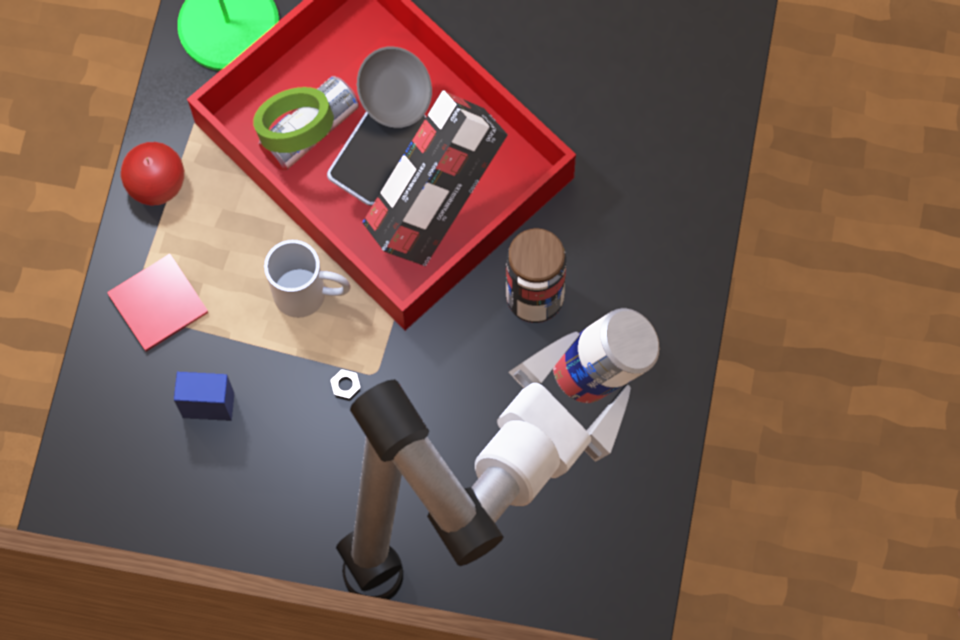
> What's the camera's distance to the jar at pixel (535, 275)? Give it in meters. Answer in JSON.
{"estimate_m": 2.58}
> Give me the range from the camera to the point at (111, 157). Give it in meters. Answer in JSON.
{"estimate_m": 3.79}
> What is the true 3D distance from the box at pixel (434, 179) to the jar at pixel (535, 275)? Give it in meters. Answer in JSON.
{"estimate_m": 0.18}
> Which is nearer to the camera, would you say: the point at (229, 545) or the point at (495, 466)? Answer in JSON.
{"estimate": "point at (495, 466)"}
